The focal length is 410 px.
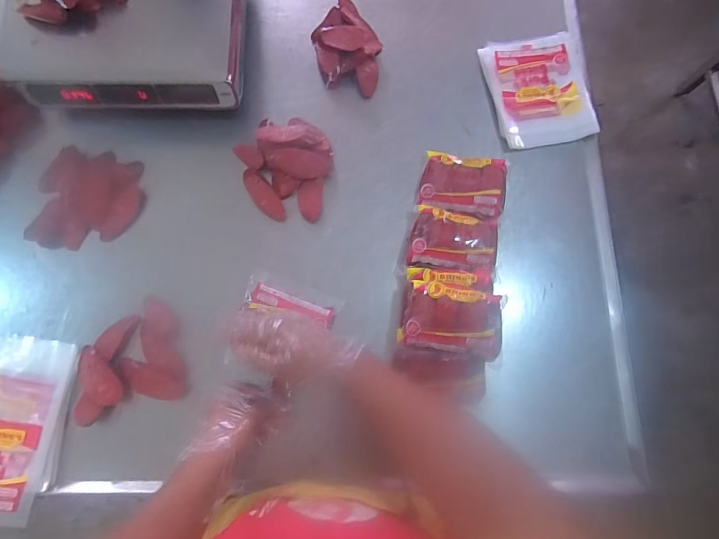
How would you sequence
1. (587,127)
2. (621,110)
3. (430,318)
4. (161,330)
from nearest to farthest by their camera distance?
(430,318), (161,330), (587,127), (621,110)

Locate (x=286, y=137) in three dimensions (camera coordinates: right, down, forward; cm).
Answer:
(-11.8, -21.4, 66.4)

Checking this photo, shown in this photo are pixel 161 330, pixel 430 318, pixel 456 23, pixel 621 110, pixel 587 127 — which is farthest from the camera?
pixel 621 110

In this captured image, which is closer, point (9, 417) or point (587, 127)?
point (9, 417)

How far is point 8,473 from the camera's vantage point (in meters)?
0.559

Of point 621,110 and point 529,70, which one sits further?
point 621,110

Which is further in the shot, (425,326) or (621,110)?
(621,110)

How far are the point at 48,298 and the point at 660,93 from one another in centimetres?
207.9

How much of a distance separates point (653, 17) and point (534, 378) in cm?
177.4

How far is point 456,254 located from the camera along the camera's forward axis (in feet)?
2.024

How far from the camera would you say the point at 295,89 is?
0.737 metres

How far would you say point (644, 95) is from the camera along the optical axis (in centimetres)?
166.5

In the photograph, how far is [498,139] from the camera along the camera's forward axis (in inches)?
27.55

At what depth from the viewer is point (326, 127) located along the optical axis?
71.9 cm

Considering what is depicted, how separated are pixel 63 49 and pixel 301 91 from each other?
0.370 meters

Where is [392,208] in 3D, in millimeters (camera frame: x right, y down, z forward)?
(54, -101, 680)

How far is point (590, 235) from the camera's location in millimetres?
669

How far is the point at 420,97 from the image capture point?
0.723 meters

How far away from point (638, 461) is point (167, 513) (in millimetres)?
611

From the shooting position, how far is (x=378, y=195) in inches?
27.12

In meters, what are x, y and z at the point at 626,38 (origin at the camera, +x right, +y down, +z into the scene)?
(1.098, -0.951, 1.683)

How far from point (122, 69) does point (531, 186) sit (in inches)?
28.02

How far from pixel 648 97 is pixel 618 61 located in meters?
0.203
